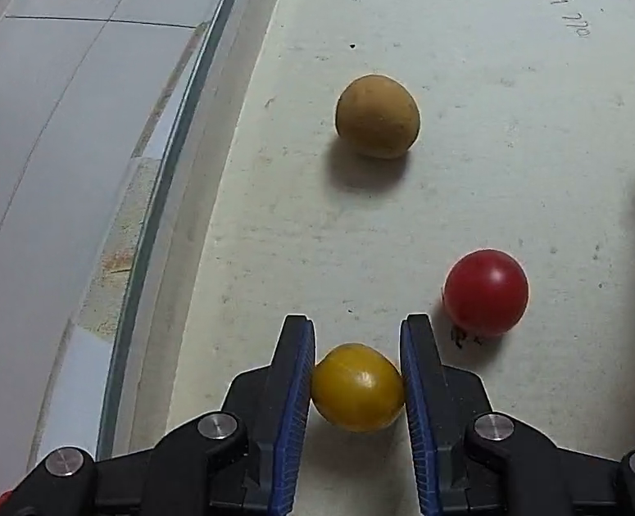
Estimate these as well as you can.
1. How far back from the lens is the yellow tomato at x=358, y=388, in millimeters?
Depth: 112 millimeters.
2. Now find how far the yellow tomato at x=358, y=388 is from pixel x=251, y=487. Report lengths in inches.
About 1.7 inches, straight-line.
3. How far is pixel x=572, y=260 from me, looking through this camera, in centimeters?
Its depth is about 13.9 centimeters.
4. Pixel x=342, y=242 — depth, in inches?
The camera is 6.0 inches from pixel x=342, y=242.
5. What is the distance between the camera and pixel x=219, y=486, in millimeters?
The depth is 73 millimeters.
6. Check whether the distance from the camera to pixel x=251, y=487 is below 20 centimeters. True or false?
true
